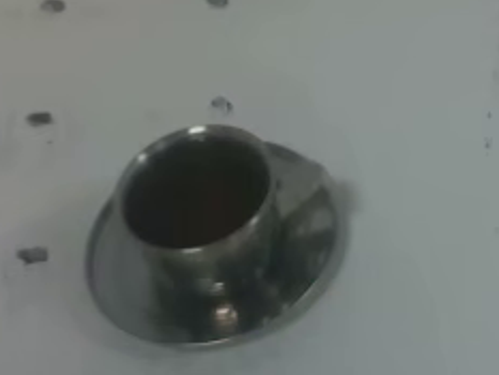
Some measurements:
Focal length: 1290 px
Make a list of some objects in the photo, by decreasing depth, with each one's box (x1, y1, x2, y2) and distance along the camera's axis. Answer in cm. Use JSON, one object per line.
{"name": "metal saucer", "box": [86, 144, 345, 347], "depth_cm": 45.5}
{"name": "metal cup", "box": [116, 124, 278, 298], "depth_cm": 45.3}

